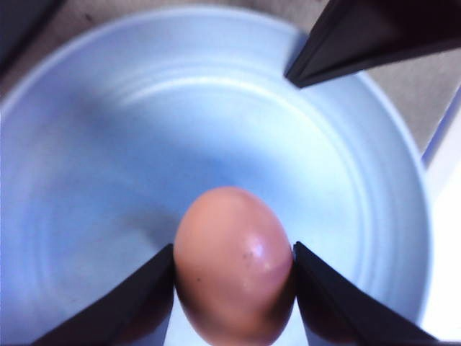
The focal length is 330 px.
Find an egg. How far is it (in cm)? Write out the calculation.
Position in the image: (233, 255)
Endpoints: (175, 269), (293, 263)
Apparent size = √((293 − 175)² + (269 − 263)²) = 118 px
Physical size ≈ 4.0 cm
Distance from the camera = focal length × physical size ÷ apparent size = 330 × 4.0 ÷ 118 = 11.2 cm
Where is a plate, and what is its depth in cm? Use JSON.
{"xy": [166, 106], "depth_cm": 17.1}
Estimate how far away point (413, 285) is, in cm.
16.9
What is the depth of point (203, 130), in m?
0.175
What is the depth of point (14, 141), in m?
0.139
